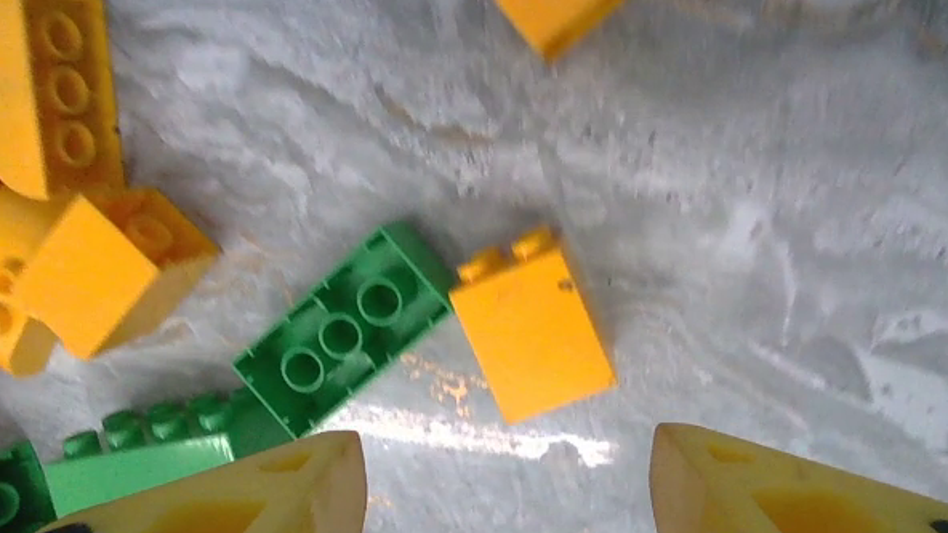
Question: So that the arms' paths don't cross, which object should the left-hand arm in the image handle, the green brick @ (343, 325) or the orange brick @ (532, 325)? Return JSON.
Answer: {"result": "the green brick"}

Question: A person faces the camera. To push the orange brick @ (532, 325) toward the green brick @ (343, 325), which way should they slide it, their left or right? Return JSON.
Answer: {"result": "right"}

